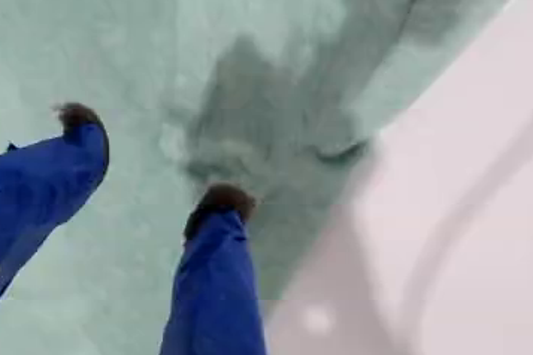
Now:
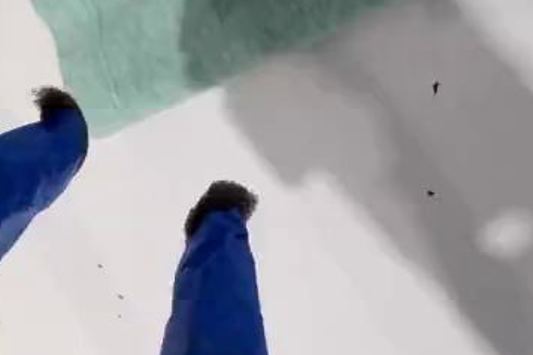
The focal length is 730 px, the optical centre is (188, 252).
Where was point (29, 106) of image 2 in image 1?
out of view
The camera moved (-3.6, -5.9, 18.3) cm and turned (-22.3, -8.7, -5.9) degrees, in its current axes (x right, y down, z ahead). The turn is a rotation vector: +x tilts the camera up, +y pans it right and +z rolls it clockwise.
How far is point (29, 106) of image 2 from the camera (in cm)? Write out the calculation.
In image 1: out of view, so can't triangulate
Depth ≈ 26.4 cm
